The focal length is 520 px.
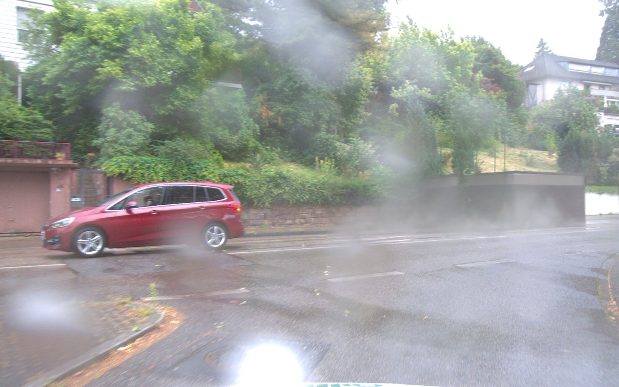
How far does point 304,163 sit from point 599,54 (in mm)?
21514

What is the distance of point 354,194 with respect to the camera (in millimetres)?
23773

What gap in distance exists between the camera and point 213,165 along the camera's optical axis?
20.2 meters

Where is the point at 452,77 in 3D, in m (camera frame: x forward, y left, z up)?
(43.43, -11.50, 8.96)

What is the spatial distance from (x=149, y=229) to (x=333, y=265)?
4495mm

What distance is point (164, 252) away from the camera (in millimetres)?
11932

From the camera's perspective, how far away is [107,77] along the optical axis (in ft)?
64.3

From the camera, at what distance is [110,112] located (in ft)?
64.5

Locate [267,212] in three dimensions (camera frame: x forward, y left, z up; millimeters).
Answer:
(21753, 1972, -880)

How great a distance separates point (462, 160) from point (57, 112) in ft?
66.1

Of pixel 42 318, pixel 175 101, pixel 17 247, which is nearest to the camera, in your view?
pixel 42 318

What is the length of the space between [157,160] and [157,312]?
14239 mm

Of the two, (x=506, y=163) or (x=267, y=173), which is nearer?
(x=267, y=173)

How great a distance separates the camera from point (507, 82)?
52.6 meters

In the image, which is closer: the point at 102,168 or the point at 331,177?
the point at 102,168

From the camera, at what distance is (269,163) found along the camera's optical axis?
25.9 meters

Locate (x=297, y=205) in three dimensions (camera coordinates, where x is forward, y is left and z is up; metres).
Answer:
(22.47, 0.72, -0.61)

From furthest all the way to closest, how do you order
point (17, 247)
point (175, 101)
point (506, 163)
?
point (506, 163)
point (175, 101)
point (17, 247)

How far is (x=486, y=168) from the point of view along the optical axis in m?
37.9

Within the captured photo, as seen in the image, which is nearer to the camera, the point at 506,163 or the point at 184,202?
the point at 184,202

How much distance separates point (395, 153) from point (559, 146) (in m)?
11.9

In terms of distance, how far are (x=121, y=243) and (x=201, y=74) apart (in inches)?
452

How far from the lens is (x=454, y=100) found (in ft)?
102
